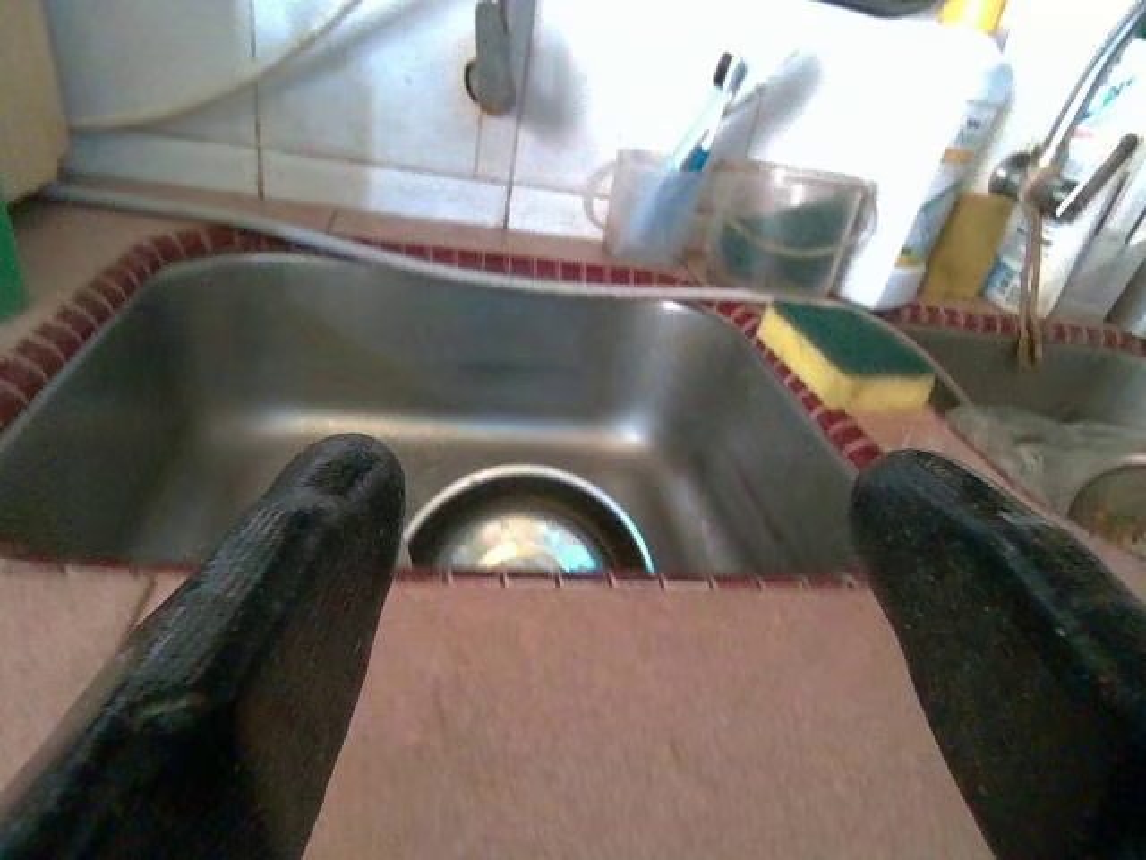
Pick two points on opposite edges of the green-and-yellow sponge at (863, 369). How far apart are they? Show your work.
Actual size: about 10.8 cm
Edge pixels: (774, 305), (916, 408)
Apparent size = sqrt((916 - 774)^2 + (408 - 305)^2) = 175 px
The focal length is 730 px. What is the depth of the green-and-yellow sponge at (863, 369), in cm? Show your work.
Depth = focal length * actual size / apparent size = 730 * 10.8 / 175 = 45.1 cm
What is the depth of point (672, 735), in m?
0.210
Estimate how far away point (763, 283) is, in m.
0.531
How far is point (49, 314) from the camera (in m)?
0.347
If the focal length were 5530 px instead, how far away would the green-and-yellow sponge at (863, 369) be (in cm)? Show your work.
Depth = focal length * actual size / apparent size = 5530 * 10.8 / 175 = 341.3 cm
